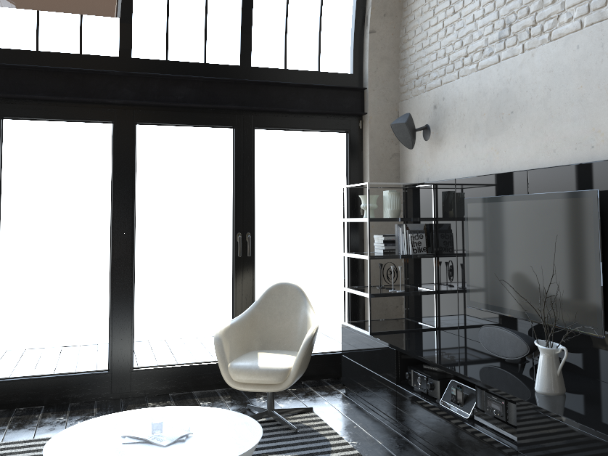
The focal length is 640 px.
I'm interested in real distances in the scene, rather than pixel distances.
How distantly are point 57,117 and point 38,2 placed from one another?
492 cm

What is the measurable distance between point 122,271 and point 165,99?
1460 millimetres

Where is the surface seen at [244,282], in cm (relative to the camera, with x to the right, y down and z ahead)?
(-51, 47, 563)

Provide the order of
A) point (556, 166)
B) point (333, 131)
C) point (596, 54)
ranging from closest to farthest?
point (596, 54) < point (556, 166) < point (333, 131)

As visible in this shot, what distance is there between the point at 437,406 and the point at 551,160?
1.65 m

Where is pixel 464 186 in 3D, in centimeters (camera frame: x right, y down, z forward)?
(118, -31, 468)

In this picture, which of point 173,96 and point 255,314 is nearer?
point 255,314

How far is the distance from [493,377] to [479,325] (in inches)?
40.8

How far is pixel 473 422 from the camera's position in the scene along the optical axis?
3.62 metres

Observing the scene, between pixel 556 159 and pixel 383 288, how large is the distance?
77.6 inches

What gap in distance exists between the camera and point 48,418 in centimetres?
485

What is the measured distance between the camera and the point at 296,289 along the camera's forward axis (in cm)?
505

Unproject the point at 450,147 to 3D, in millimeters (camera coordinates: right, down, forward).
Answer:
(1163, -637, 5035)

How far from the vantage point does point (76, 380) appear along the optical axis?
5243 millimetres

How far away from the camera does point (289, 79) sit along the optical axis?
572 cm

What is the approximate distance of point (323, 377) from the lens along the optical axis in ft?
19.2

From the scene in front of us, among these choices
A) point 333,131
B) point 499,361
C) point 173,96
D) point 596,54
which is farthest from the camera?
point 333,131

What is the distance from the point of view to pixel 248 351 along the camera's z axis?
488 cm

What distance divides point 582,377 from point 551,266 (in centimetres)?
62

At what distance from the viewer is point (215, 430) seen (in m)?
3.54

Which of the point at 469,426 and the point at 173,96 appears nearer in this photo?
the point at 469,426

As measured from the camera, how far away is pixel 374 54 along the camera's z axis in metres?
5.82

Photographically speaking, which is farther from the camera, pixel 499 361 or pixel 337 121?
pixel 337 121
